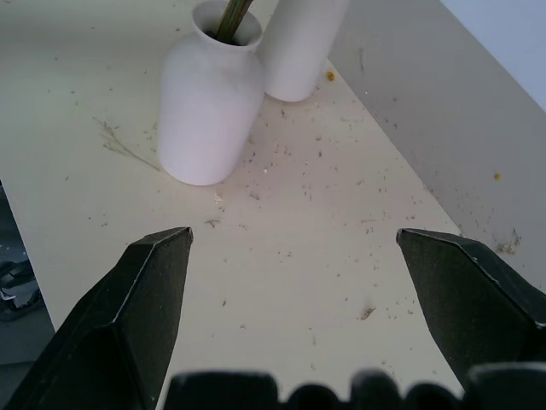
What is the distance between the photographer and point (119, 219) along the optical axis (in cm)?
27.6

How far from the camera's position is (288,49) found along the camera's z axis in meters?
0.34

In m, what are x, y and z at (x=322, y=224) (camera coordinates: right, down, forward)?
(0.054, 0.021, 0.347)

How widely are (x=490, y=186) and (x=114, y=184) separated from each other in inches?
19.33

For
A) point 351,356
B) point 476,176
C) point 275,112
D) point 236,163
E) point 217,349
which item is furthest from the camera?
point 476,176

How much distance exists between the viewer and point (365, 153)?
41.9cm

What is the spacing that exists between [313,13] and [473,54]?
50.3 cm

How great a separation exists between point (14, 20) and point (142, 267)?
1.291 ft

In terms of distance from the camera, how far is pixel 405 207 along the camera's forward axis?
40.1 cm

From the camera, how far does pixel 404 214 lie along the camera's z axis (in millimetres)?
395

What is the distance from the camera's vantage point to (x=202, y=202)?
0.31 metres

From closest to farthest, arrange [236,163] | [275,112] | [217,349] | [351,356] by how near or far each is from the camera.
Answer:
1. [217,349]
2. [351,356]
3. [236,163]
4. [275,112]

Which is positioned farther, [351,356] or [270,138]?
[270,138]

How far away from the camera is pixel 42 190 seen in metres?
0.27

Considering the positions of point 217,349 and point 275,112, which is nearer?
point 217,349

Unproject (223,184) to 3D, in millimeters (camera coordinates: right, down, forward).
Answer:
(-44, -19, 328)

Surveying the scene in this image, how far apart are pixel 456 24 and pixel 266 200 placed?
634mm

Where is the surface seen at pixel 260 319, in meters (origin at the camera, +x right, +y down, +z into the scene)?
(-0.007, 0.096, 0.279)

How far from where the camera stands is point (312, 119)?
0.41m

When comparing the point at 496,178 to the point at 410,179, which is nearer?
the point at 410,179

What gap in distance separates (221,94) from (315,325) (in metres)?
0.21

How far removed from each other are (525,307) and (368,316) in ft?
0.90

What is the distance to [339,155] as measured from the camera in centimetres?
40.1
